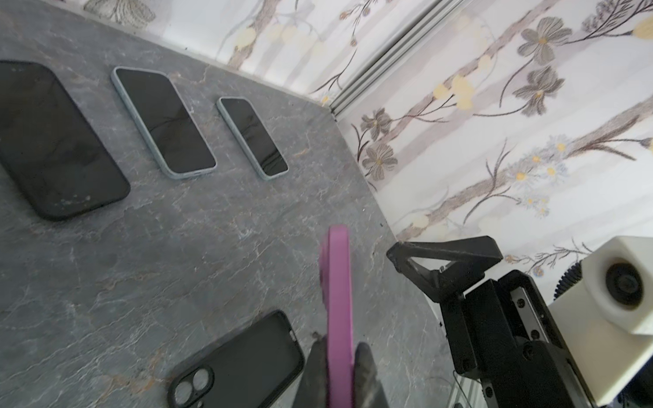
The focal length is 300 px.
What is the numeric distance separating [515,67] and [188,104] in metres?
0.71

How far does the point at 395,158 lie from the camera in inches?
33.21

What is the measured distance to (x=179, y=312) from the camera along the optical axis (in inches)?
11.87

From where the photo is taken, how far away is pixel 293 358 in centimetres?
37.1

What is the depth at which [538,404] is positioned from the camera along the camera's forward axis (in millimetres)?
156

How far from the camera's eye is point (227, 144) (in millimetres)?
463

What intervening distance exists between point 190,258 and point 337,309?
290mm

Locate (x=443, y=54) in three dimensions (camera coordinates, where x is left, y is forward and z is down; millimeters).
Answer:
(-314, 750, -374)

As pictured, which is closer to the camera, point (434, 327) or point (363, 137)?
point (434, 327)

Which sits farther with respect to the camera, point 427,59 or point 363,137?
point 363,137

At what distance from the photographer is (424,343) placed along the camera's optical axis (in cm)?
62.0

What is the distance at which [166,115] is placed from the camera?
387 millimetres

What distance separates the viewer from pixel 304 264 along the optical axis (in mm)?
466

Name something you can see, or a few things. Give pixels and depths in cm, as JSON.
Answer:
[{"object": "empty black phone case", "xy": [235, 381], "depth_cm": 30.9}]

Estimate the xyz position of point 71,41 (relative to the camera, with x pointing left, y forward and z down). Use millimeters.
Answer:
(296, 349, -177)

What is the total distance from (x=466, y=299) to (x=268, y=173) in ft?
1.15

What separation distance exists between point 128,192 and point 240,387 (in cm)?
21.6

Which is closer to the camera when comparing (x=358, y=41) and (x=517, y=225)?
(x=517, y=225)
